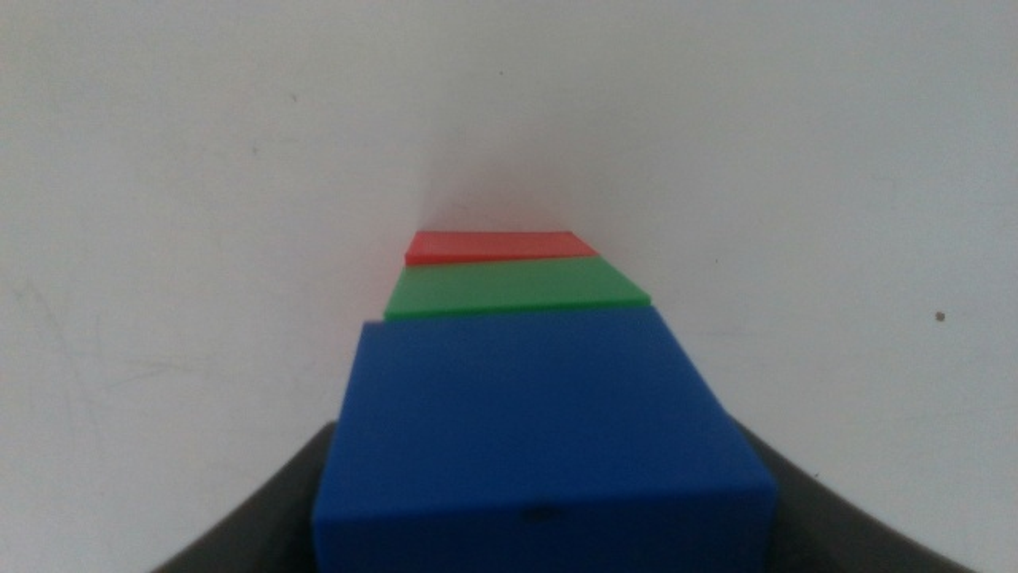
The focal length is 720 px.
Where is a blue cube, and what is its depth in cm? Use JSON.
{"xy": [543, 452], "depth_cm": 9.6}
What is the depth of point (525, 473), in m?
0.09
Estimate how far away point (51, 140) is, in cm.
21.3
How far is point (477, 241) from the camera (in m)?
0.22
